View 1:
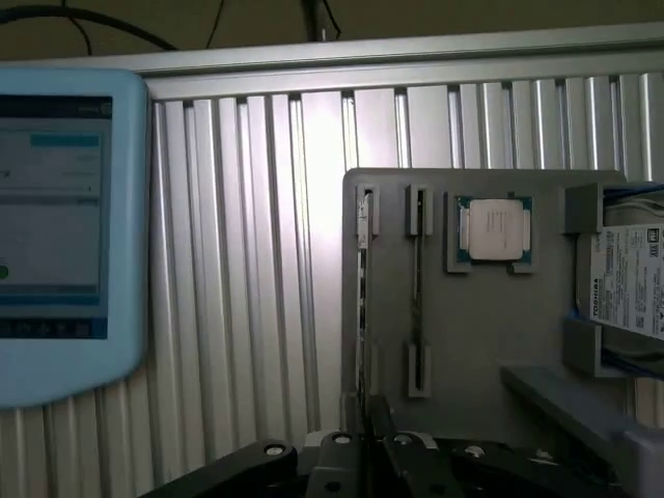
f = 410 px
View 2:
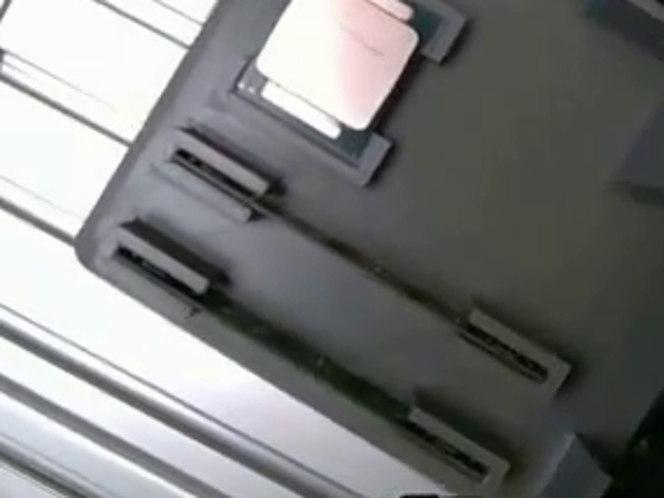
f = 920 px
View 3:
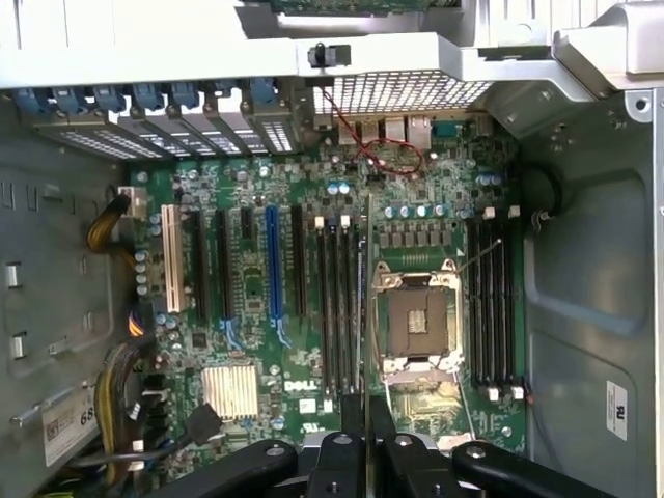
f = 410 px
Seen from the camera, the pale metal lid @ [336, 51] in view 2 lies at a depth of 11.4 inches.
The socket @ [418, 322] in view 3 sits 13.6 inches from the camera.
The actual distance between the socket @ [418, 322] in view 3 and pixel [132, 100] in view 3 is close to 10.3 inches.
